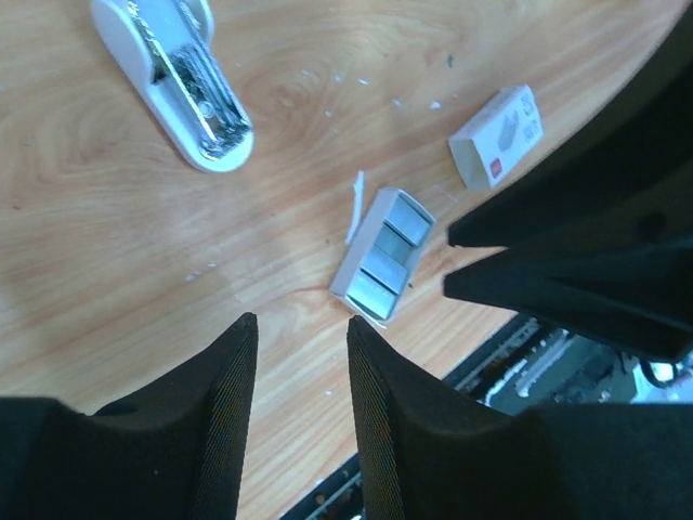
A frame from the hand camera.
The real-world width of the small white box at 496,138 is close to 3 centimeters.
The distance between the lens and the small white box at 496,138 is 24 centimeters.
